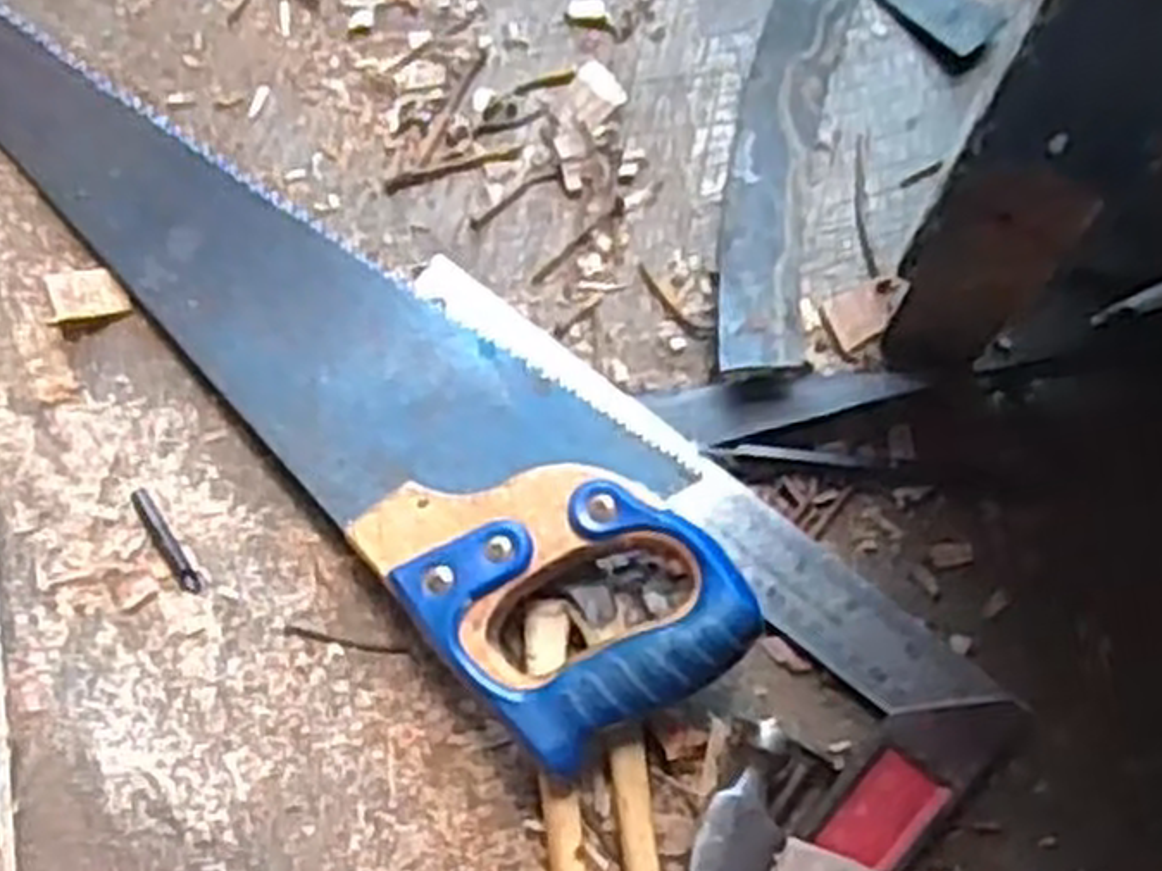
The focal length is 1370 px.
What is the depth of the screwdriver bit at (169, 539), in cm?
58.8
